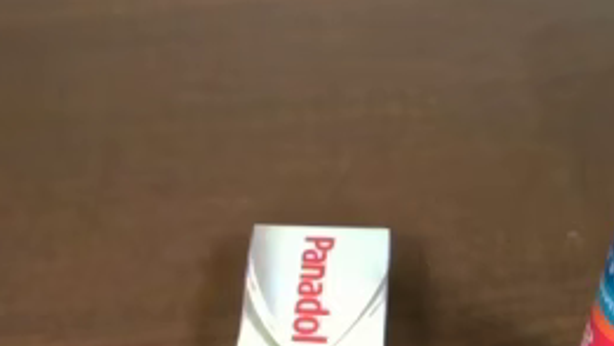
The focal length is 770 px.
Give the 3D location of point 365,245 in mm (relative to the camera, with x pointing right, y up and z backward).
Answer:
(21, -26, -273)

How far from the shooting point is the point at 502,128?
1.186 feet

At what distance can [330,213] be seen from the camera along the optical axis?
32.7 cm

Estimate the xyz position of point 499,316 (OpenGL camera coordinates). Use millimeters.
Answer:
(70, -52, -282)

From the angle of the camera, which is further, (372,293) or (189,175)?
(189,175)

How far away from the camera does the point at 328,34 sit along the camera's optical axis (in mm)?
436

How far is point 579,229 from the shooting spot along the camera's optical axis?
31.1 centimetres

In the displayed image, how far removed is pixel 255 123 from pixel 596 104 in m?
0.165

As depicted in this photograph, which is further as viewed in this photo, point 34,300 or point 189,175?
point 189,175

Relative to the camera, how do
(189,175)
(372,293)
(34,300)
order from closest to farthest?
(372,293) → (34,300) → (189,175)

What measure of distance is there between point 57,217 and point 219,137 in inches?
3.34

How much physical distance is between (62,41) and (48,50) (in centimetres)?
1.1

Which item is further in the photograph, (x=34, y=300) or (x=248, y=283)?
(x=34, y=300)

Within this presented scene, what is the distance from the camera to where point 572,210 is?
319mm

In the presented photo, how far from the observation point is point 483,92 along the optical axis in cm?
38.3

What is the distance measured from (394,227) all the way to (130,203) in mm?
117

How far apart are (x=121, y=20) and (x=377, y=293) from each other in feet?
0.927

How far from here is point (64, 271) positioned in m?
0.311

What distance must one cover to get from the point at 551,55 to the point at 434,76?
0.065 meters

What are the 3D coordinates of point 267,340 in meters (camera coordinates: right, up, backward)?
(-0.013, -0.053, -0.245)

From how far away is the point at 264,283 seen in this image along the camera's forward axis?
262 mm

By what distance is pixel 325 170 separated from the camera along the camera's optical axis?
0.348 m

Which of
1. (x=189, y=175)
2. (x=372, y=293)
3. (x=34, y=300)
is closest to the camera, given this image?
(x=372, y=293)
